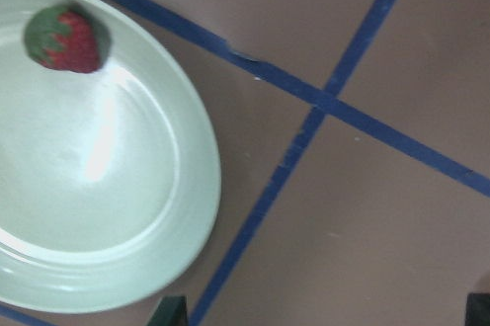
Would nudging the camera rightward bring the strawberry seen at (60, 41) closer to the middle of the view?
=> No.
From the point of view of a person staring straight into this camera, is the strawberry seen at (60, 41) toward their left or right?
=> Right.
